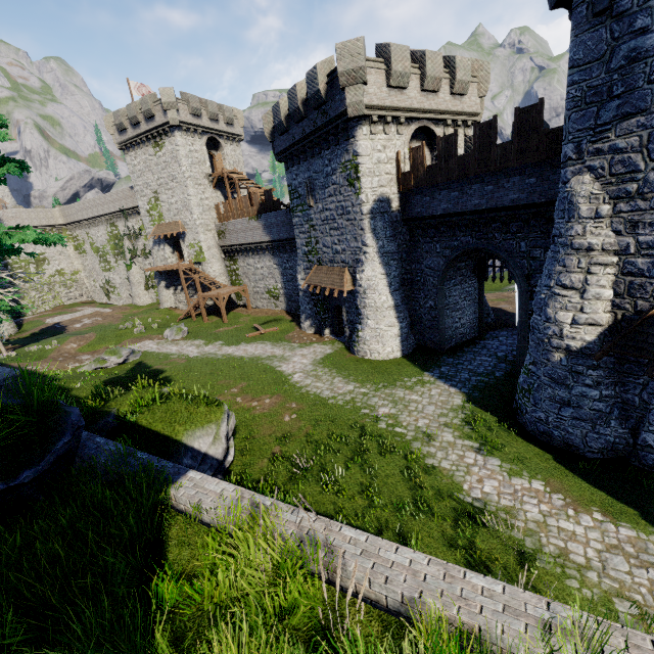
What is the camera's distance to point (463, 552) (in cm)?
847

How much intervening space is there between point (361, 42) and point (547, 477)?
20.1 m

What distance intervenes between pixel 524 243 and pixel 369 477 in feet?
40.9

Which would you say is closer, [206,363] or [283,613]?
[283,613]

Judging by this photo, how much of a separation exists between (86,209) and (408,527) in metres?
61.4

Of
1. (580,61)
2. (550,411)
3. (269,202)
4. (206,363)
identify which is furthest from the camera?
(269,202)

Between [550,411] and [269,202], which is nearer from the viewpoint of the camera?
[550,411]

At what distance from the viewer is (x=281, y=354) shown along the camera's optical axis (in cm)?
2439

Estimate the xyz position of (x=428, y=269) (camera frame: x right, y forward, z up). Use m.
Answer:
(6.32, 20.33, 3.59)

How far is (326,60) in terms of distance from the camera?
17906 millimetres

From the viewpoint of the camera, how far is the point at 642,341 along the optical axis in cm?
930

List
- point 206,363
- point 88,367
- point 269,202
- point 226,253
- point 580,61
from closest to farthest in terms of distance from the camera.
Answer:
1. point 580,61
2. point 206,363
3. point 88,367
4. point 269,202
5. point 226,253

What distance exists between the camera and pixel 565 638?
9.59 feet

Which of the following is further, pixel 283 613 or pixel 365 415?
pixel 365 415

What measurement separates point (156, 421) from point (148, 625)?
7.97 meters

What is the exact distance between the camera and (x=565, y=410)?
11.5 m

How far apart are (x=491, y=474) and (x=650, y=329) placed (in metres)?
6.34

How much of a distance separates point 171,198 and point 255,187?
10657mm

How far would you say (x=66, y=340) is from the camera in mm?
33250

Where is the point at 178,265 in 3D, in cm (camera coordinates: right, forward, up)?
(-1715, 3772, 713)

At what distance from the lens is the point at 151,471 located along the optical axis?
5.48 m

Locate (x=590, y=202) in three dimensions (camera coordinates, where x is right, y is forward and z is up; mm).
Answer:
(8009, 9953, 3779)

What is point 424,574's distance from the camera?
359 cm
